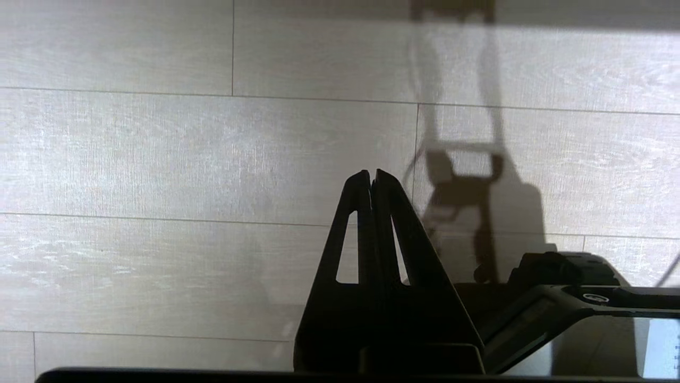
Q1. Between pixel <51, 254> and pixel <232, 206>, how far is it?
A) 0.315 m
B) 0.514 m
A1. A) 0.315 m

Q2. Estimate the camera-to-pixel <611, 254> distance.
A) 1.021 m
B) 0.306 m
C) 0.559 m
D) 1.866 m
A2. C) 0.559 m

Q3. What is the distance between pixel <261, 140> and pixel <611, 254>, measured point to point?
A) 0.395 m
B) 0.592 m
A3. B) 0.592 m

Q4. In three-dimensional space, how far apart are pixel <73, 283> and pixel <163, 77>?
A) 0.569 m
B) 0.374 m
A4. B) 0.374 m

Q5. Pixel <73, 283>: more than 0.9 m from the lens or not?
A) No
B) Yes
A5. A) No

